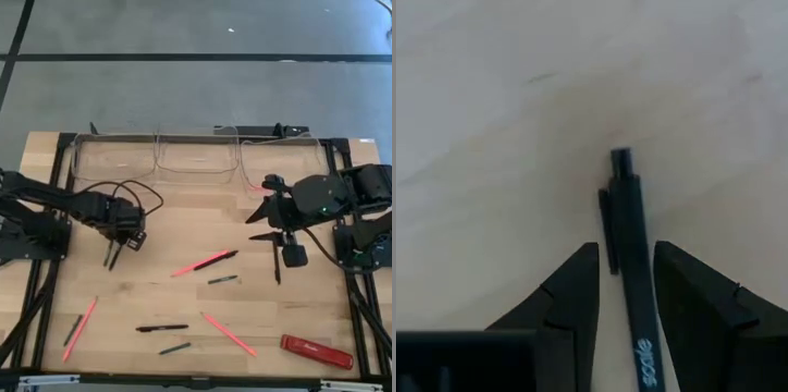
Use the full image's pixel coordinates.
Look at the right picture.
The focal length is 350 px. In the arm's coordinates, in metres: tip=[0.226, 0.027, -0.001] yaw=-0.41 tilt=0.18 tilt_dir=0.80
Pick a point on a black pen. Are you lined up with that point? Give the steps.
Black pen: at (620, 186)
Spot straight below the gripper: (621, 253)
Offset right in the picture ~ 0.000 m
Offset up in the picture ~ 0.023 m
Picture right, in the arm's axes = (cos(yaw), sin(yaw)) = (cos(-0.41), sin(-0.41)) = (0.917, -0.399)
Picture up, in the arm's axes = (-sin(yaw), cos(yaw)) = (0.399, 0.917)
Move = offset right * picture right + offset up * picture up = 0.000 * (0.917, -0.399) + 0.023 * (0.399, 0.917) = (0.009, 0.021) m
Goal = tip + move = (0.226, 0.027) + (0.009, 0.021) = (0.235, 0.048) m
Length of the move = sqrt(0.009**2 + 0.021**2) = 0.023 m
Lined up (within 0.02 m)? 0.023 >= 0.02, so no
